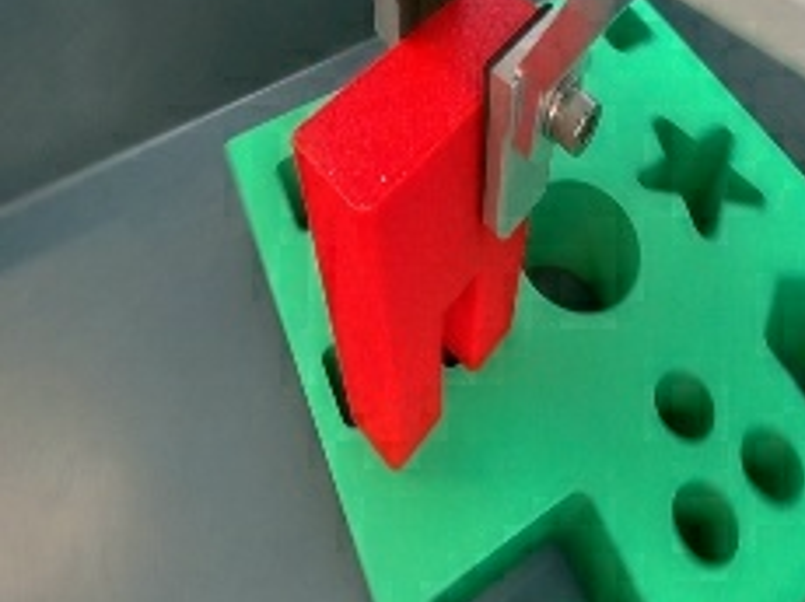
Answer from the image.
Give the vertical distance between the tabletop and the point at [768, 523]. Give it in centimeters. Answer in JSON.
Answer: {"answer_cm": 4.9}
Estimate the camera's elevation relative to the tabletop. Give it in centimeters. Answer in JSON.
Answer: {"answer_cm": 23.2}
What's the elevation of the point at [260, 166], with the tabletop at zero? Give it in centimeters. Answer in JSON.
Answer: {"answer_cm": 5.1}
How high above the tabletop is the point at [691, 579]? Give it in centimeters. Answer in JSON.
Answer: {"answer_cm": 4.9}
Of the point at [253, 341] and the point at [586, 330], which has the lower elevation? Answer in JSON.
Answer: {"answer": "point at [253, 341]"}
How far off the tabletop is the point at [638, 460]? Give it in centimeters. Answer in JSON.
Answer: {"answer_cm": 4.9}
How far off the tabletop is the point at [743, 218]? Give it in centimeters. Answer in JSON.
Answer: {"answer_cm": 4.9}
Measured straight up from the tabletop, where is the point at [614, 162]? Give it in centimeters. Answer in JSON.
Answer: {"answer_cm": 4.9}
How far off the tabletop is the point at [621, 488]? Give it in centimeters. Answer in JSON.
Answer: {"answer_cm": 4.9}
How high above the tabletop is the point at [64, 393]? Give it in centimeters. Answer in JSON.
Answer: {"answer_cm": 0.0}
